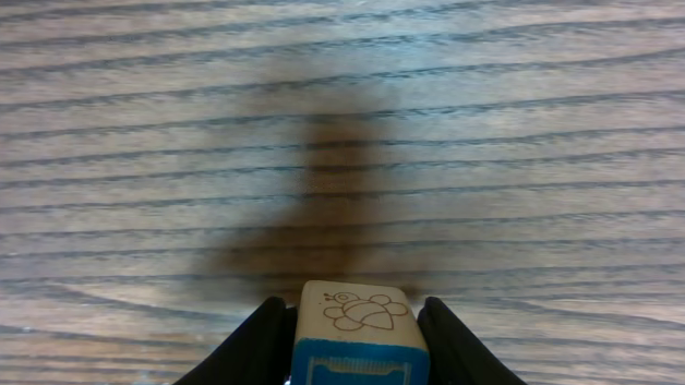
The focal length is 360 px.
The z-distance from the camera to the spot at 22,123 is 95 mm.
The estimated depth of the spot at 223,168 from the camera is 99 mm.
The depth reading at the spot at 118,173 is 98 mm.
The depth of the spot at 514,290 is 106 mm.
